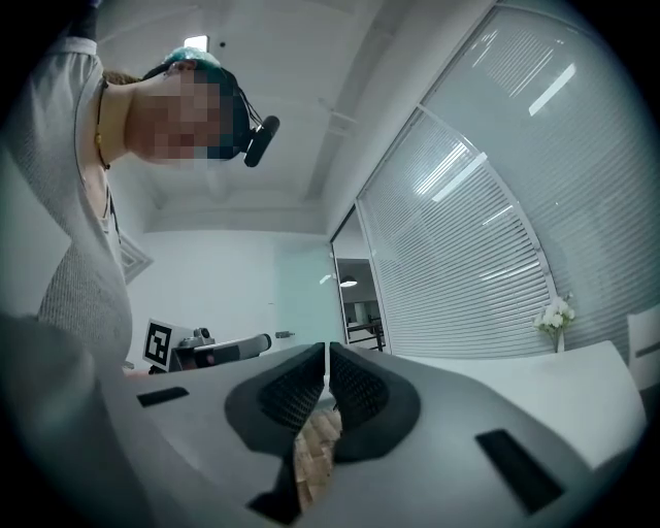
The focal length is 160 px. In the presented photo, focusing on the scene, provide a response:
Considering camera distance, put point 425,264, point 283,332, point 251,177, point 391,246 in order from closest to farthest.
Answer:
point 425,264, point 391,246, point 283,332, point 251,177

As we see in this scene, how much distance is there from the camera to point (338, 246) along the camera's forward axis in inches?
95.37

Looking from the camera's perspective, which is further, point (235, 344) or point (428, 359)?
point (428, 359)

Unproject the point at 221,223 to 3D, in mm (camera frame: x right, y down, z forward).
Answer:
(-1590, -671, 2032)

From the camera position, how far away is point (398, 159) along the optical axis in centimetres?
103.8

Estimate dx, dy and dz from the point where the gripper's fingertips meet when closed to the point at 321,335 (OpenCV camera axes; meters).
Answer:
(-0.068, 0.801, 1.761)

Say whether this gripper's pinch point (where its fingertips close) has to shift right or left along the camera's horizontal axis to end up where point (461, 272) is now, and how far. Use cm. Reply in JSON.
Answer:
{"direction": "right", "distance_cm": 70.4}

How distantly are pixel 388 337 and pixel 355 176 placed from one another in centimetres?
166.9

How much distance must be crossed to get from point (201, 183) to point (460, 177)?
3.096 meters

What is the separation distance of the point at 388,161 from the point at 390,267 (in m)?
0.928

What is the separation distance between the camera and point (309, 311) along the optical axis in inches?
76.06

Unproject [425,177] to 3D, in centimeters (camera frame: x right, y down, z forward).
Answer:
(64.0, -58.7, 83.4)

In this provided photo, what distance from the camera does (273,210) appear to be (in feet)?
7.804

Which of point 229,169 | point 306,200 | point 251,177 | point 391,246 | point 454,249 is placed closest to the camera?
point 454,249

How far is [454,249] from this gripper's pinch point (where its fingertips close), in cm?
92.5

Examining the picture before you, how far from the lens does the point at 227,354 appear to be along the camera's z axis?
162mm

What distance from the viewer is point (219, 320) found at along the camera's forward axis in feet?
5.190

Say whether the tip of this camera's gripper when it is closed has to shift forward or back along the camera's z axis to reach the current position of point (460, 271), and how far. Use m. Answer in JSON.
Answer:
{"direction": "forward", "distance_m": 0.562}

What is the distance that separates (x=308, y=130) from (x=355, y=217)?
4.298 feet

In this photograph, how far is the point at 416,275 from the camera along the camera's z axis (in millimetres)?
954

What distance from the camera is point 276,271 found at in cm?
199.5

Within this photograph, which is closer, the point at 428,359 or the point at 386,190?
the point at 428,359

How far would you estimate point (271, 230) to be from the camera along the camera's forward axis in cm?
223.7

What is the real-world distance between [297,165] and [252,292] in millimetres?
1946

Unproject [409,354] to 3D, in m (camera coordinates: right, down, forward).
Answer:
(0.582, 0.609, 0.940)

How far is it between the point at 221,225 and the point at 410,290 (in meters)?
2.512

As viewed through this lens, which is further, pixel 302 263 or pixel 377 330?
pixel 377 330
